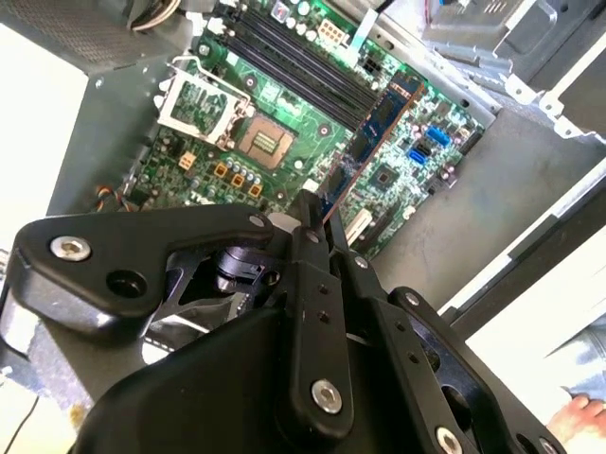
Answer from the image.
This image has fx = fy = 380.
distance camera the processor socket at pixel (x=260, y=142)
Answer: 33.6 cm
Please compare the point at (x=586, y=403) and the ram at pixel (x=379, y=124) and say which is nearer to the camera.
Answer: the ram at pixel (x=379, y=124)
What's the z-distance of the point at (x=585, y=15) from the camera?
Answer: 29.1 cm
